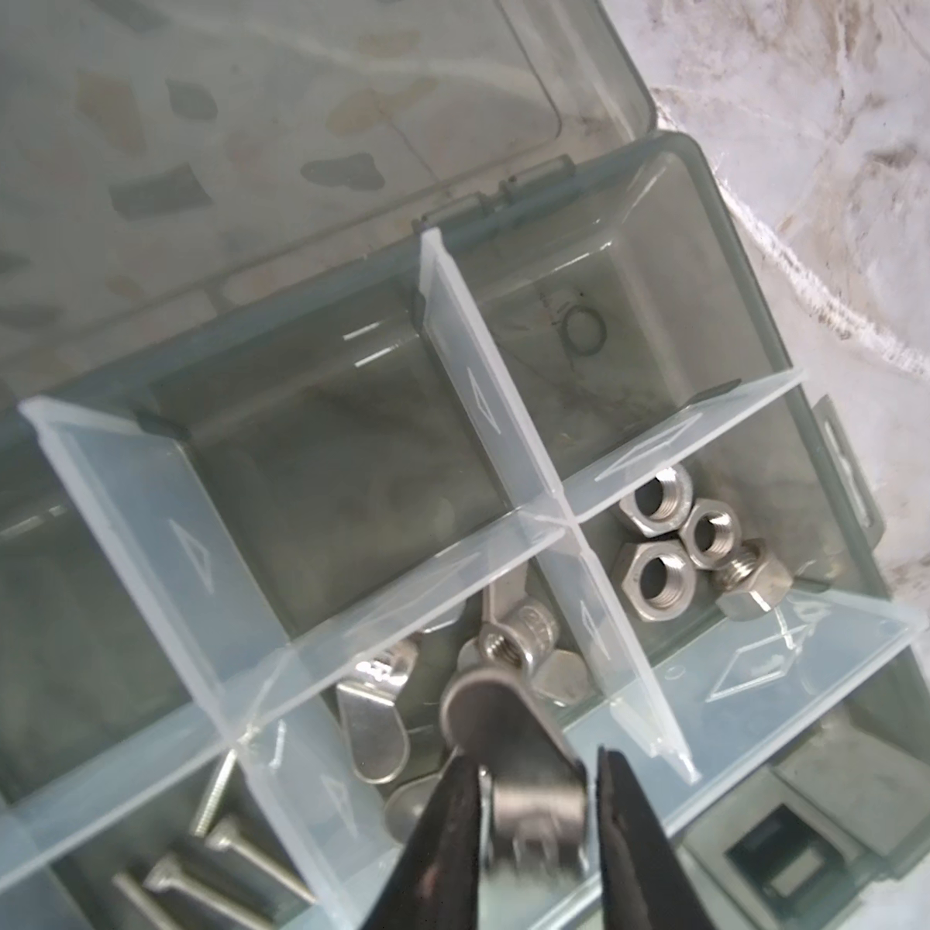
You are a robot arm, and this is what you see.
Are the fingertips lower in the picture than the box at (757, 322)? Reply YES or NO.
YES

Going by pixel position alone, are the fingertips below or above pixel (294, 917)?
Above

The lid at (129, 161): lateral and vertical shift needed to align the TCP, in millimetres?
Left: 110mm and up: 98mm

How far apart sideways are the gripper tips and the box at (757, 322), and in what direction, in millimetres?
Right: 60mm

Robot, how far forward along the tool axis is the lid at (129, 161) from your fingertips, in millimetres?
About 105mm

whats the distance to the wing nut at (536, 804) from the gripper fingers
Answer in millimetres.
About 6mm

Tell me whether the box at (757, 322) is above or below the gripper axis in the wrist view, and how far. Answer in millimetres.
Up: 62mm

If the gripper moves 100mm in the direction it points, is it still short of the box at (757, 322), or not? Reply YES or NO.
NO

